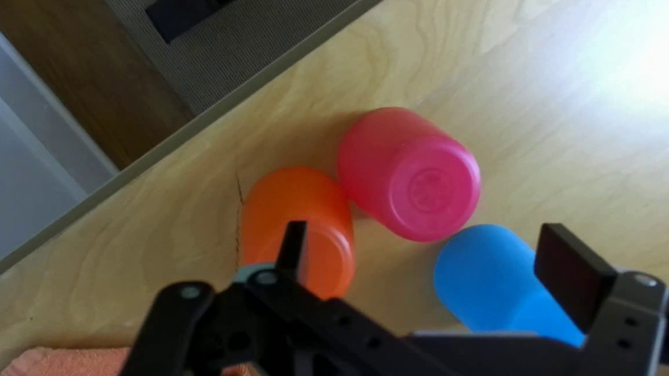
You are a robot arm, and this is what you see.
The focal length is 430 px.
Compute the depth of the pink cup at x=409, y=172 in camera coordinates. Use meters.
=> ~0.205 m.
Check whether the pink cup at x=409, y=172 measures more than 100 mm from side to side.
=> No.
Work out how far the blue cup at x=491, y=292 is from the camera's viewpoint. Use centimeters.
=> ~25.5 cm.
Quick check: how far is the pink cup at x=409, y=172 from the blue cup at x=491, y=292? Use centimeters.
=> ~10.3 cm.
